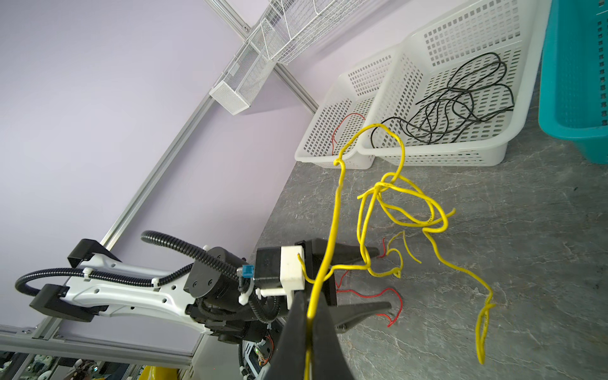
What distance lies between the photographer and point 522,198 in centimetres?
30.9

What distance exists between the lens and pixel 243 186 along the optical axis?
2.658 ft

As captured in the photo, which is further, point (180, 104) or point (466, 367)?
point (180, 104)

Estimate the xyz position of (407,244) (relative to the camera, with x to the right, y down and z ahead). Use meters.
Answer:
(0.185, 0.108, 0.394)

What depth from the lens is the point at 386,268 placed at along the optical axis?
40.0 centimetres

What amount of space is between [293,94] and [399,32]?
0.481 m

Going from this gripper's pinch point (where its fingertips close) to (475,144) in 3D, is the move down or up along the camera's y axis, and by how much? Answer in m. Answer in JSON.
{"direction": "up", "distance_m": 0.098}

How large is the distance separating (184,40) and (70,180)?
19.71 inches

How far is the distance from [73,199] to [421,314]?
2.713 feet

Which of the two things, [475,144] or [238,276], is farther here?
[475,144]

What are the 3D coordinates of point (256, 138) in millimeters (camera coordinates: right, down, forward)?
(-200, -162, 845)

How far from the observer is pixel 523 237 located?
0.950 feet

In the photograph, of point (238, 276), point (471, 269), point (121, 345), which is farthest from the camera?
point (121, 345)

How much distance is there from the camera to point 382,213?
1.530 feet

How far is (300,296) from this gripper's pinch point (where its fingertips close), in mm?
8

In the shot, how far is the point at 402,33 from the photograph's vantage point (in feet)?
1.912

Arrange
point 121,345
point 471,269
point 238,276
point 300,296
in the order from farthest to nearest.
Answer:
point 121,345
point 471,269
point 238,276
point 300,296

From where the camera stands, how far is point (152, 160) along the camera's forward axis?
64.8 cm

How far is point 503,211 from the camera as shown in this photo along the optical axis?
31.8 centimetres

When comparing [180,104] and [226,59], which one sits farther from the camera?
[226,59]

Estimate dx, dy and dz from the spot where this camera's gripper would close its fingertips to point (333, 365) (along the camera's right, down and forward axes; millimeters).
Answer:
(8, -3, -36)

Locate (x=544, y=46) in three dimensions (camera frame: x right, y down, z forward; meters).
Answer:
(0.319, -0.172, 0.285)

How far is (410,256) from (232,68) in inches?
30.80

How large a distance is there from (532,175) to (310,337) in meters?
0.413

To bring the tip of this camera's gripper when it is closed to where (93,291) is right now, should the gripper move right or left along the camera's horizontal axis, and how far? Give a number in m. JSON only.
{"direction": "left", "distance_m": 0.321}

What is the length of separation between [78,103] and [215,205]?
43.2 centimetres

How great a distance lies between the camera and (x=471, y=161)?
35.1 centimetres
